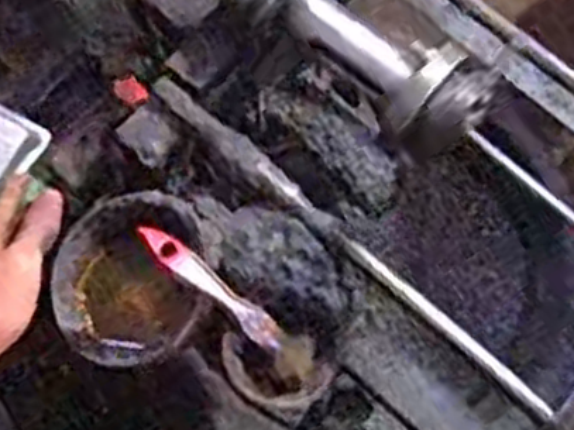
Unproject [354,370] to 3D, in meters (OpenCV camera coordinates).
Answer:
(0.050, 0.113, 0.752)

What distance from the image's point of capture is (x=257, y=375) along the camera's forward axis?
2.372 feet

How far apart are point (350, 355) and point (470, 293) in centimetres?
14.7

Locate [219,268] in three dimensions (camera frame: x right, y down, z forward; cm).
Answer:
(-4.9, 3.7, 72.3)

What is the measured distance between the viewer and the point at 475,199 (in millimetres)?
835

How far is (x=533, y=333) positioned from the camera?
32.36 inches

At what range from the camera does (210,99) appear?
0.731m

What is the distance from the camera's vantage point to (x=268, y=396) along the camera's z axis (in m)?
0.736

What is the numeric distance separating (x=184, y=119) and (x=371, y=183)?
193 millimetres

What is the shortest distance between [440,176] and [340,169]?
0.083 m

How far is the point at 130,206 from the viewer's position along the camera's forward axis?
73.6cm

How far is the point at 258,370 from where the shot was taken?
722 mm

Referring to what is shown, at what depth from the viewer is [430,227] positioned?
0.844 meters

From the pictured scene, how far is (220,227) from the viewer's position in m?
0.727

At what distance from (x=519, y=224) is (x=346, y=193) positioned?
146 mm

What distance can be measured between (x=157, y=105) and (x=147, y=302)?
0.478ft

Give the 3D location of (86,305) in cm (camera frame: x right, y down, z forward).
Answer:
(-14.8, 6.5, 74.6)
